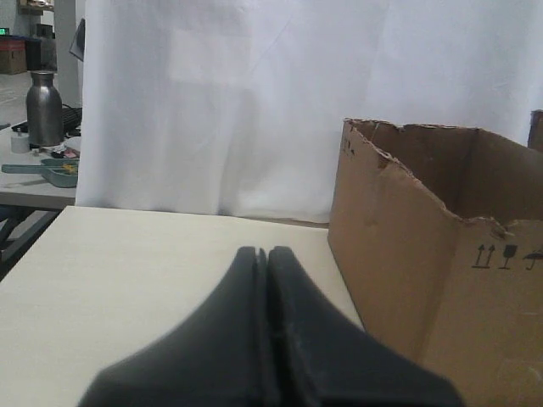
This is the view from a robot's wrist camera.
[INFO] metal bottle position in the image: 45,108
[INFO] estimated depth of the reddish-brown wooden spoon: No reddish-brown wooden spoon in view.
